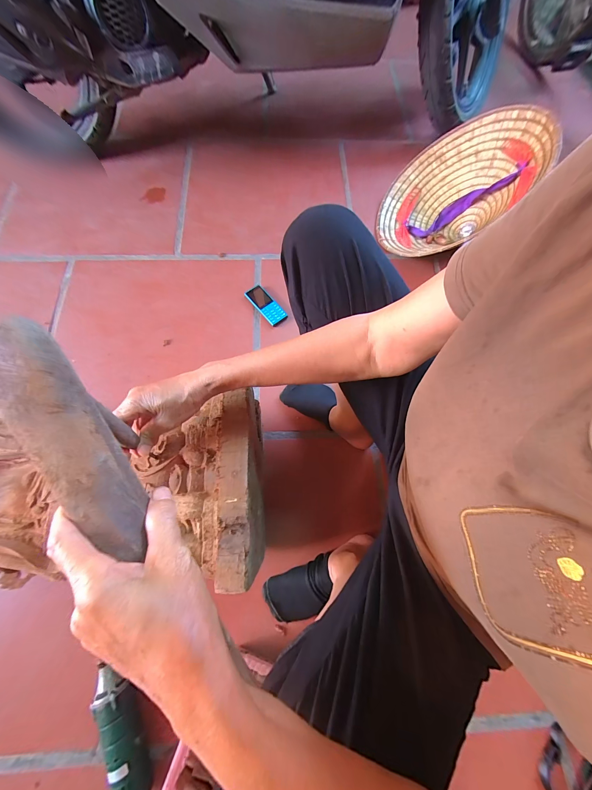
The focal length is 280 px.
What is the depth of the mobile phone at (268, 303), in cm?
73.2
